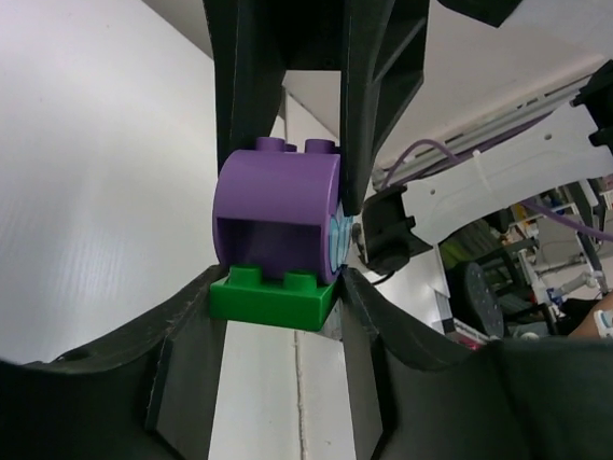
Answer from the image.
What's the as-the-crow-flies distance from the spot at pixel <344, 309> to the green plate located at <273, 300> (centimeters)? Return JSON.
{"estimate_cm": 2.7}
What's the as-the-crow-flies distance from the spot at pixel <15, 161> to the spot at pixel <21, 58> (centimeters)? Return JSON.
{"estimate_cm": 9.7}
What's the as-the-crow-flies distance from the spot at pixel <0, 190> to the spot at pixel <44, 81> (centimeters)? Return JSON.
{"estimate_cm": 11.4}
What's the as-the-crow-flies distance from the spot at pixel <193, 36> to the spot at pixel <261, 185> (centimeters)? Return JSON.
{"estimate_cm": 55.1}
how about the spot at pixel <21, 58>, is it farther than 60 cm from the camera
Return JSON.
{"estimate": false}
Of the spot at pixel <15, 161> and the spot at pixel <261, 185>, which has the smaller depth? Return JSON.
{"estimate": "spot at pixel <261, 185>"}
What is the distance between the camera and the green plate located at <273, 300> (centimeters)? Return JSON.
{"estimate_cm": 11.2}
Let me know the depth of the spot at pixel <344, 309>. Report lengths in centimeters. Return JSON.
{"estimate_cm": 13.0}
